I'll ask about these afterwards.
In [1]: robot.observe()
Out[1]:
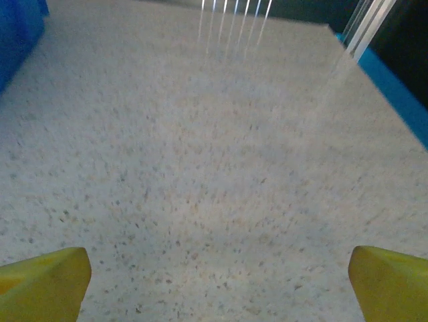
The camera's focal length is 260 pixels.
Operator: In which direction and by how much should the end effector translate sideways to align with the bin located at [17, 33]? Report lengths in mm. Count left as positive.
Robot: 191
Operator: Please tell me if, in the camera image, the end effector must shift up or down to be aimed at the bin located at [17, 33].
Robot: up
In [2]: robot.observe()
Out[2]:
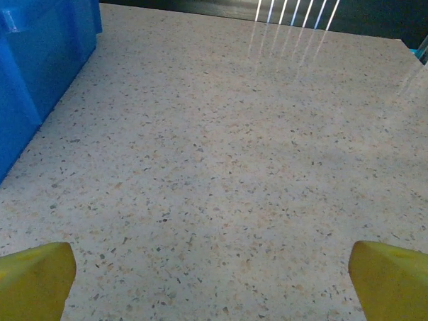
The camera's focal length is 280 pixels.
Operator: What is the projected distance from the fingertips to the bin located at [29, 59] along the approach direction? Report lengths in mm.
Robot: 129
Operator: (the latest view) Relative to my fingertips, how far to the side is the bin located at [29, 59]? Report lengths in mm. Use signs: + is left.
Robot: 124
